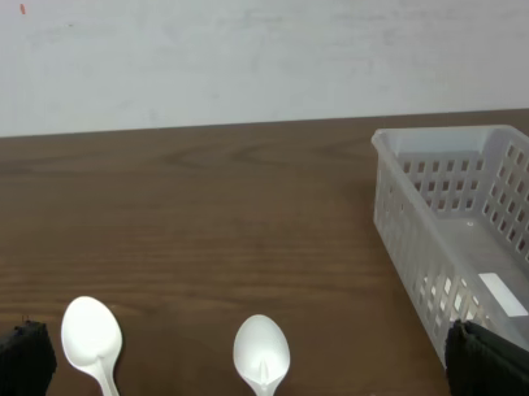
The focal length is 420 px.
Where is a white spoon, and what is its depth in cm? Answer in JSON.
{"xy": [261, 349], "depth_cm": 28.3}
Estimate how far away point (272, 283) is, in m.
0.34
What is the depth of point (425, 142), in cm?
36.7
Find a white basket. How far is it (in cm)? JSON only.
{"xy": [490, 210], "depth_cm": 38.7}
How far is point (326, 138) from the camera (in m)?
0.57
